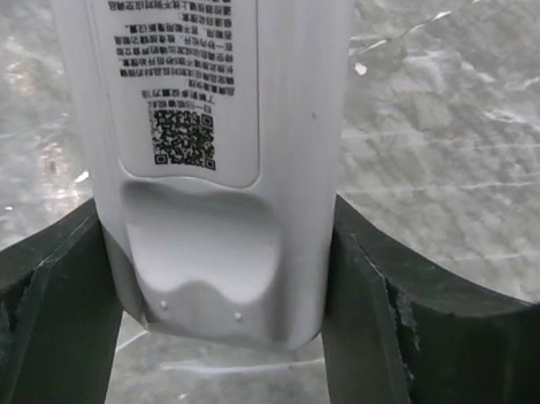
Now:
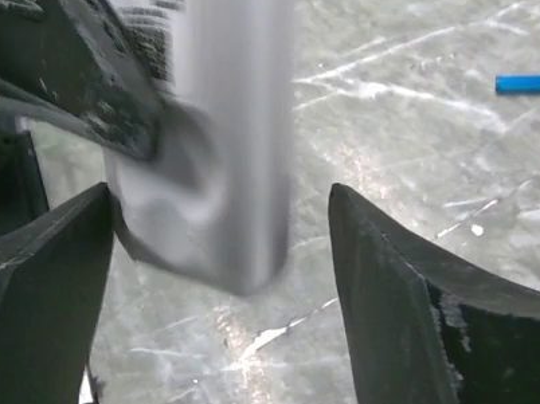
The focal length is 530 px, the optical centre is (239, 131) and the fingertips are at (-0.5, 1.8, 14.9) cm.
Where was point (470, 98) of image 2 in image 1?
out of view
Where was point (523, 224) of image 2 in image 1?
[407, 69]
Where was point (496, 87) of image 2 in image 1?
out of view
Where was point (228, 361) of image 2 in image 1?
[54, 188]
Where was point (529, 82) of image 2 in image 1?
out of view
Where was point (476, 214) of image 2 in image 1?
[362, 52]
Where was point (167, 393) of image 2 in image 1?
out of view
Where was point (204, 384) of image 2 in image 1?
[21, 212]
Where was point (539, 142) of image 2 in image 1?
out of view
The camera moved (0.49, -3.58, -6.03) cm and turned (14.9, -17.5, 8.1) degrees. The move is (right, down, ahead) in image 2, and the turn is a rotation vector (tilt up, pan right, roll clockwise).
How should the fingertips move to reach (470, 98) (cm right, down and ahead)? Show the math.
Match in image 1: out of view, so can't triangulate
Depth by eye ~ 34.9 cm
Right of the camera = (x - centre x) * depth / focal length = (470 - 239) * 34.9 / 530 = 15.2 cm
Down from the camera = (y - centre y) * depth / focal length = (98 - 131) * 34.9 / 530 = -2.2 cm
Offset = (right, down, depth) - fingertips = (15.2, -2.2, 34.9) - (-0.5, 1.8, 14.9) = (15.7, -4.0, 20.0) cm
Would the fingertips close on that exact spot? no
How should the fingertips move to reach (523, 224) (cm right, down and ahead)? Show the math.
Match in image 1: (407, 69)
Lens distortion: small
With the camera's turn undone = (407, 69) rotated by (-14.9, 17.5, -8.1) degrees = (608, 170)
Parallax in x = 608 - 523 = 85 px
Pixels from centre = 608 - 239 = 369 px
Depth = (focal length * move right - pixels from centre * move ahead) / parallax = (530 * 0.49 - 369 * (-6.03)) / 85 = (259.7 - (-2225.07)) / 85 = 2484.77 / 85 = 29.2 cm
Right of the camera = (x - centre x) * depth / focal length = (523 - 239) * 29.2 / 530 = 15.6 cm
Down from the camera = (y - centre y) * depth / focal length = (224 - 131) * 29.2 / 530 = 5.1 cm
Offset = (right, down, depth) - fingertips = (15.6, 5.1, 29.2) - (-0.5, 1.8, 14.9) = (16.1, 3.3, 14.3) cm
Would the fingertips close on that exact spot? no
